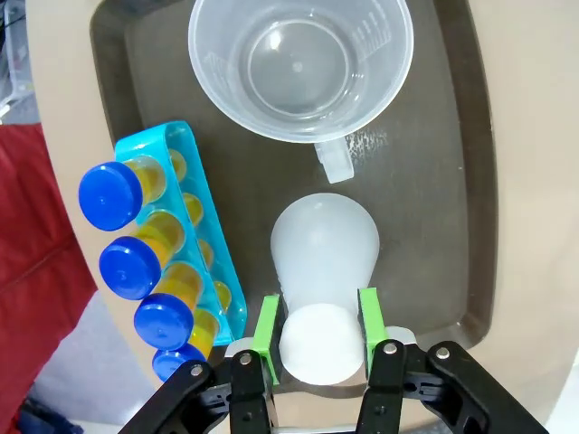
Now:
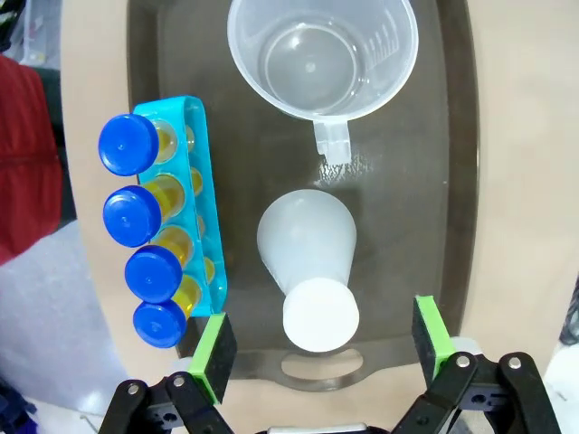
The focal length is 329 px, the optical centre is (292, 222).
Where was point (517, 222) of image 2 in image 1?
[540, 198]
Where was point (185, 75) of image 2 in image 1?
[165, 97]
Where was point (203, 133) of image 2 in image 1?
[193, 154]
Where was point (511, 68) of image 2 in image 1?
[514, 34]
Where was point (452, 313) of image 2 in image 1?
[482, 302]
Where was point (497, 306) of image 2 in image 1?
[526, 286]
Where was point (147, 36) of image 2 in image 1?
[117, 63]
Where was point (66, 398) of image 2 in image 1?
[108, 415]
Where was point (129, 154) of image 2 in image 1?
[112, 207]
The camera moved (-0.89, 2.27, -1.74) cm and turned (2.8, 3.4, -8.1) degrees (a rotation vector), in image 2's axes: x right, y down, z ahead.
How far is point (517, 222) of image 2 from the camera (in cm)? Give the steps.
In image 1: (540, 198)
Lens distortion: too large to triangulate
Estimated depth ≈ 29.5 cm
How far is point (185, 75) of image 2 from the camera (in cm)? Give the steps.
In image 1: (165, 97)
Lens distortion: too large to triangulate
Estimated depth ≈ 24.8 cm
